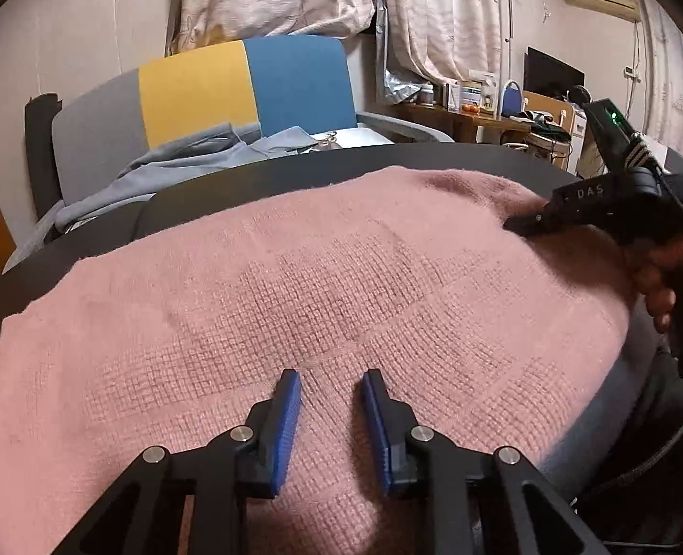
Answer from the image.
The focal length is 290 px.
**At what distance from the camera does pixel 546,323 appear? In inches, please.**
about 5.3 in

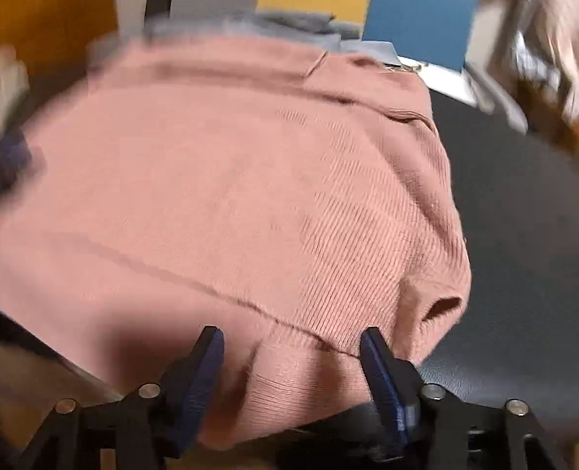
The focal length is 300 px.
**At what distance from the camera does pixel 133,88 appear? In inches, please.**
about 11.3 in

